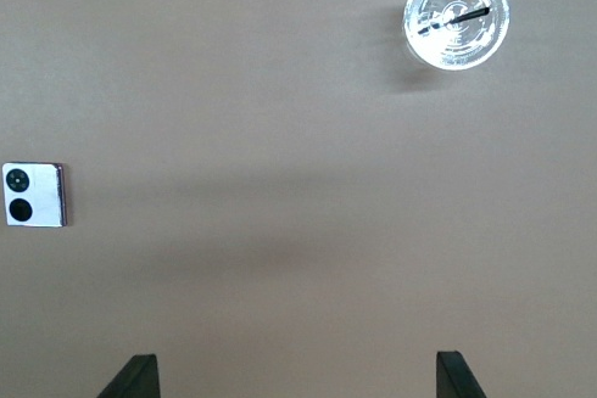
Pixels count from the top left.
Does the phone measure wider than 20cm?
no
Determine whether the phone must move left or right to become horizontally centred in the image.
right
